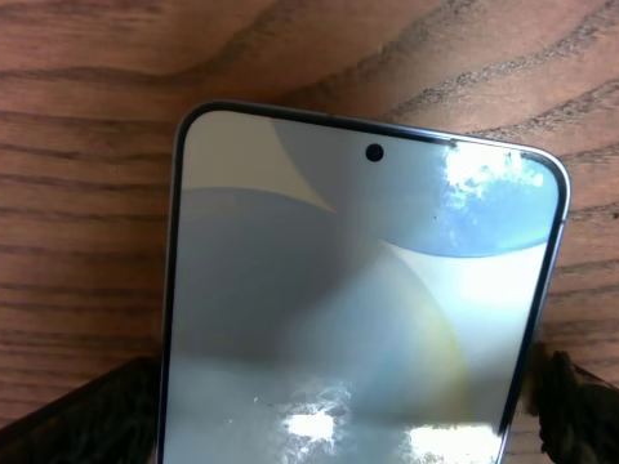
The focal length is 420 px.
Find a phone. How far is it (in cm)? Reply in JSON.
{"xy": [364, 233], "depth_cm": 7.9}
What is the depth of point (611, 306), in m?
0.093
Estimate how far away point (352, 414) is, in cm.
8.8
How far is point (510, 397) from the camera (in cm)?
8.9
